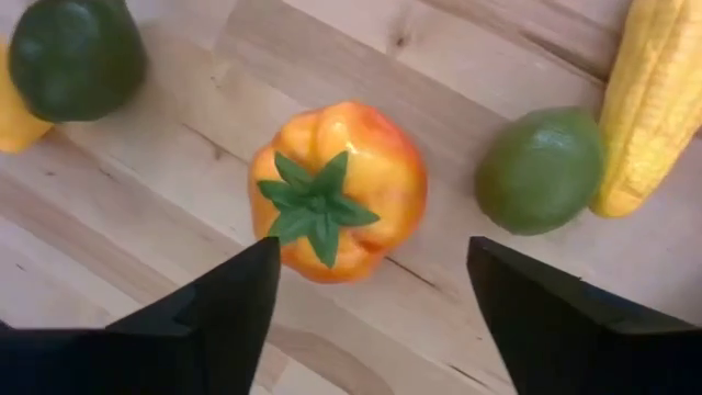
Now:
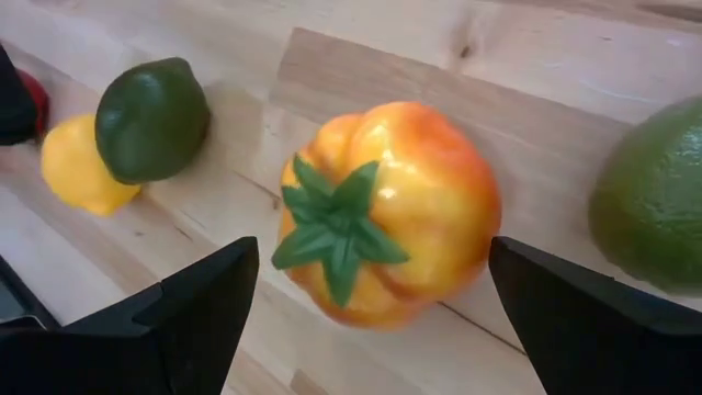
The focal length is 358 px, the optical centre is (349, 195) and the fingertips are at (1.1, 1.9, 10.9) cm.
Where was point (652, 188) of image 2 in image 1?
[515, 168]
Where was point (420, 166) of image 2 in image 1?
[373, 151]
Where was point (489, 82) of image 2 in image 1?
[417, 71]
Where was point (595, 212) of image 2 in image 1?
[478, 180]
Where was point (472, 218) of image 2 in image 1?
[411, 186]
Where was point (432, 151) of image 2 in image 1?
[379, 140]
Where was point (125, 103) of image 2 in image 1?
[53, 35]
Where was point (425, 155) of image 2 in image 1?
[375, 143]
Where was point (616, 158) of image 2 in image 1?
[496, 144]
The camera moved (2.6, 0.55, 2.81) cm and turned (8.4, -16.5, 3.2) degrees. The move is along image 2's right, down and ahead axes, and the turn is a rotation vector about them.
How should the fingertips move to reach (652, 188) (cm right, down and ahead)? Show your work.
Same point in image 1: (515, 168)
Lens distortion: small
With the camera's turn undone = (515, 168) rotated by (-8.4, 16.5, -3.2) degrees = (663, 206)
Parallax in y = 206 − 188 = 18 px
Pixels from centre = 206 − 195 = 11 px
Depth = (focal length × move down − pixels from centre × move ahead) / parallax = (358 × 0.55 − 11 × 2.81) / 18 = (196.9 − 30.91) / 18 = 165.99 / 18 = 9.2 cm
Right of the camera = (x − centre x) × depth / focal length = (652 − 349) × 9.2 / 358 = 7.8 cm
Down from the camera = (y − centre y) × depth / focal length = (188 − 195) × 9.2 / 358 = -0.2 cm
From the fingertips = (right, down, depth) − fingertips = (7.8, -0.2, 9.2) − (1.1, 1.9, 10.9) = (6.7, -2.1, -1.7) cm
Between the fingers? no
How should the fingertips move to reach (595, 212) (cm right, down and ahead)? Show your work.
Same point in image 1: (478, 180)
Lens distortion: small, but the shift is too small to rely on once the turn is undone
Depth ≈ 11.5 cm
Right of the camera = (x − centre x) × depth / focal length = (595 − 349) × 11.5 / 358 = 7.9 cm
Down from the camera = (y − centre y) × depth / focal length = (212 − 195) × 11.5 / 358 = 0.5 cm
From the fingertips = (right, down, depth) − fingertips = (7.9, 0.5, 11.5) − (1.1, 1.9, 10.9) = (6.8, -1.4, 0.6) cm
Between the fingers? no
